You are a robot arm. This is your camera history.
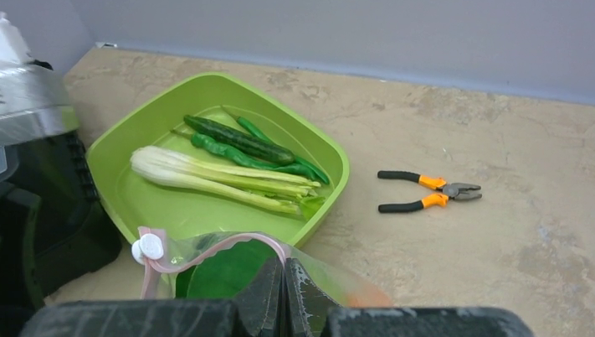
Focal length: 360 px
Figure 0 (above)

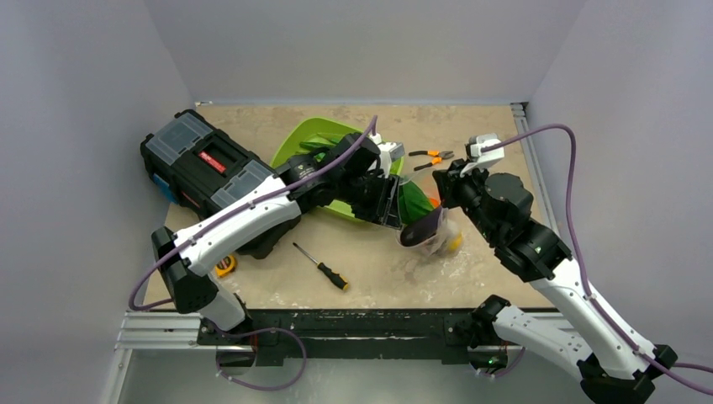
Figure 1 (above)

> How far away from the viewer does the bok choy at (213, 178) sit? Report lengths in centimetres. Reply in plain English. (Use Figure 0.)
54.9 cm, roughly.
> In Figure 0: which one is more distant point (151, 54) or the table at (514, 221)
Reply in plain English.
Point (151, 54), it's more distant.
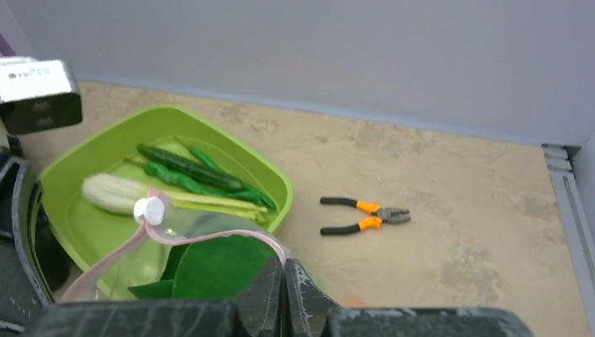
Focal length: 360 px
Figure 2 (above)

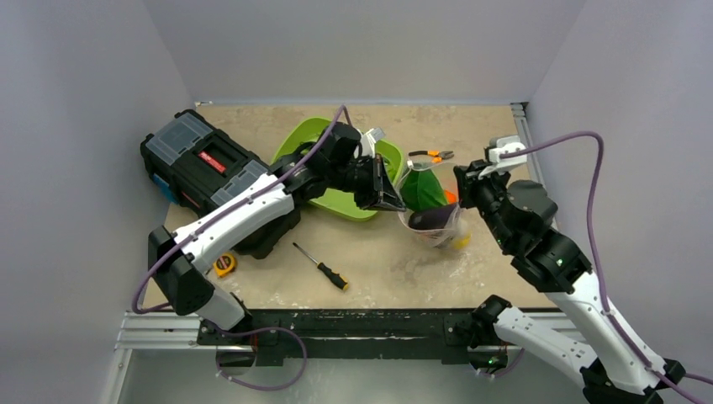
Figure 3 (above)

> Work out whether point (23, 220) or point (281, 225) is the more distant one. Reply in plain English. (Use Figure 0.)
Farther: point (281, 225)
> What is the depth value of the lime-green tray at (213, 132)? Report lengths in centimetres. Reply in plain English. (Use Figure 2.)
The camera is 61.8 cm from the lime-green tray at (213, 132).
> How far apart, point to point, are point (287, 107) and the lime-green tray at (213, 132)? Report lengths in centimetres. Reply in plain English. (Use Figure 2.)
~20.3 cm
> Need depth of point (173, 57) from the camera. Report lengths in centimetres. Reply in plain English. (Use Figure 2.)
Looks like 76.2 cm.
